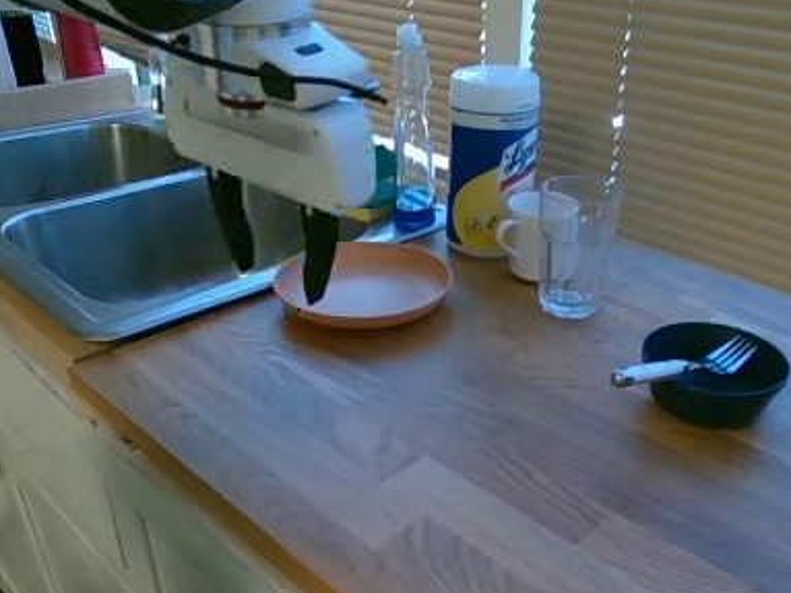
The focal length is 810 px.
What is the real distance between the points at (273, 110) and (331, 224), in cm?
10.1
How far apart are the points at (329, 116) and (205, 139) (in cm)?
13.9
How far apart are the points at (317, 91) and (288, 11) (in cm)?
6.2
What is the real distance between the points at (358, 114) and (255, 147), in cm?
8.9
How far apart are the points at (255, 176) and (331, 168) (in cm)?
8.9
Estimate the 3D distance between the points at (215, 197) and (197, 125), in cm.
6.2
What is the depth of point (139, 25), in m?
0.457
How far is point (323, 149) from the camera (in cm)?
54.0
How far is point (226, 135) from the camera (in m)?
0.606
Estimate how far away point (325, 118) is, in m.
0.533
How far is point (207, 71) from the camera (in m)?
0.545
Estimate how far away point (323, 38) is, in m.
0.558
